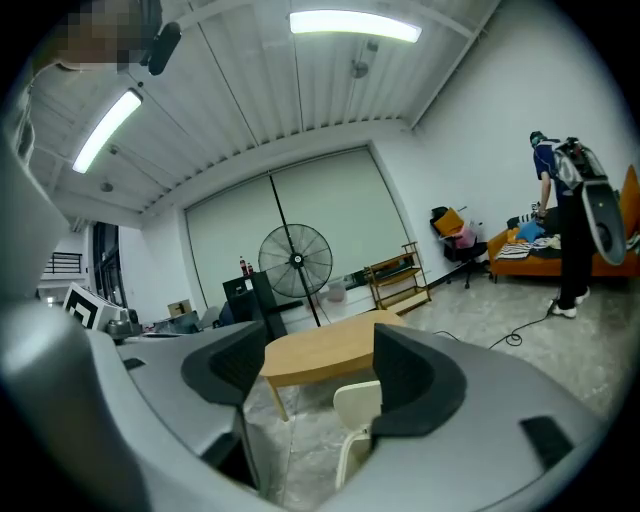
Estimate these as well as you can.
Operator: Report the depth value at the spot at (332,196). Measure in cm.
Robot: About 224 cm
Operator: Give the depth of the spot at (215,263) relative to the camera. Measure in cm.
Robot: About 219 cm
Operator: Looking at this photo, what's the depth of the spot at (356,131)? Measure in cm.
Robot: About 205 cm
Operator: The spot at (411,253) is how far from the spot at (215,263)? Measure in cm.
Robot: About 290 cm
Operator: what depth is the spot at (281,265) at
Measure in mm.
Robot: About 1581 mm
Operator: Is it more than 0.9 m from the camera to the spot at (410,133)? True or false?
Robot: True
